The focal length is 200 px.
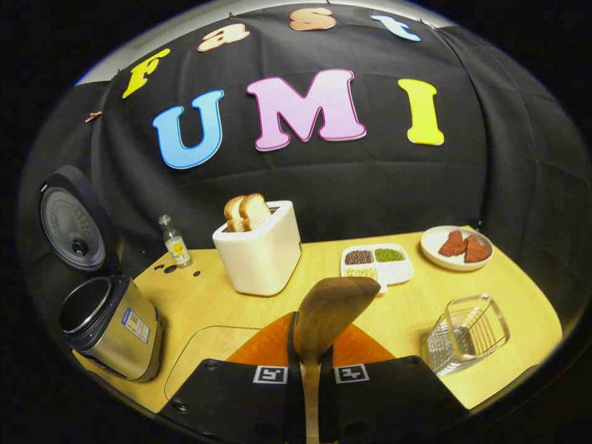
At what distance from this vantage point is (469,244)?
0.36 m

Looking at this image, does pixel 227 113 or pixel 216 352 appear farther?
pixel 227 113

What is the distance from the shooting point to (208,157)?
61.8 centimetres

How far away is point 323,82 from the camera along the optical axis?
0.50m

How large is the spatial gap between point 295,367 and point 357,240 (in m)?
0.54

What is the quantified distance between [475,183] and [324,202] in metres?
0.66

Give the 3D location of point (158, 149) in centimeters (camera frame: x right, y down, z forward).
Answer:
(-54.8, -32.5, 58.8)

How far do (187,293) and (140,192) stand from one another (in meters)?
0.54

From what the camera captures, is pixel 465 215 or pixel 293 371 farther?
pixel 465 215

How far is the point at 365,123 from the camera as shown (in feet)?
1.78

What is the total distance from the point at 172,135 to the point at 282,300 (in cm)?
73.8

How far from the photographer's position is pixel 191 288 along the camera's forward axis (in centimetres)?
45.8

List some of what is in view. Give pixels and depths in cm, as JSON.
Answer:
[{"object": "wooden spoon", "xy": [332, 311], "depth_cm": 7.0}]

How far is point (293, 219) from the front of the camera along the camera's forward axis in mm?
491

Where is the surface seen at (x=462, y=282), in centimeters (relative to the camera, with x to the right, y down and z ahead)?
(34.5, 14.3, 28.4)

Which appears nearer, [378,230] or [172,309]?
[172,309]

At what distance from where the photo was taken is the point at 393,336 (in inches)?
9.23

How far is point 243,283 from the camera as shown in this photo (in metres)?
0.39
